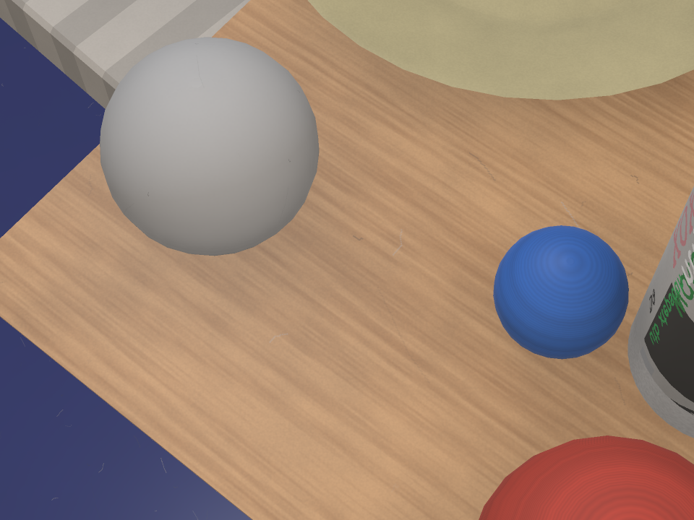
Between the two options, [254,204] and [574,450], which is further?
[254,204]

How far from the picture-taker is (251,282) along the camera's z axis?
1.274 feet

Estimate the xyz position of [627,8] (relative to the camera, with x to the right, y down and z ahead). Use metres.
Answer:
(0.099, -0.089, 0.429)

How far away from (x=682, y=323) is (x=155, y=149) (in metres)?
0.15

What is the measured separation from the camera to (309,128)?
360 mm

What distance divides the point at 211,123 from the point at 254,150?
0.01m

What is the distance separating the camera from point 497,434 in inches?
14.29

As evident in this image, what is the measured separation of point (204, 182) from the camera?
1.122 ft

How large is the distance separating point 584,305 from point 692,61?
0.364ft

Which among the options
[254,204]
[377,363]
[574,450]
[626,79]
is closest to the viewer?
[574,450]

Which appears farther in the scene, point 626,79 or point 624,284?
point 626,79

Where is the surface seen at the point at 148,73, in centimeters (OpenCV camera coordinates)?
(-5.7, -5.4, 35.0)

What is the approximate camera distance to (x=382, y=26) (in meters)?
0.42

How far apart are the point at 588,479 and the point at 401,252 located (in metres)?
0.12

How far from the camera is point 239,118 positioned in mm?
342

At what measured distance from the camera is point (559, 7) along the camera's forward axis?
0.43 m

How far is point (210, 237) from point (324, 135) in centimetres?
7.6

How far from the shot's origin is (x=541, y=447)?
0.36m

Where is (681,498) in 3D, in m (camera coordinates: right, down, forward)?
(0.079, 0.057, 0.287)

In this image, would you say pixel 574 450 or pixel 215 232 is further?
pixel 215 232

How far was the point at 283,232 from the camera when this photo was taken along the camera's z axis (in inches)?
15.61

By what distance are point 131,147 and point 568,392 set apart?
0.491 feet

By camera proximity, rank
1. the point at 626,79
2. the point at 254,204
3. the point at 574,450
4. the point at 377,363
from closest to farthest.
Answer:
the point at 574,450 < the point at 254,204 < the point at 377,363 < the point at 626,79
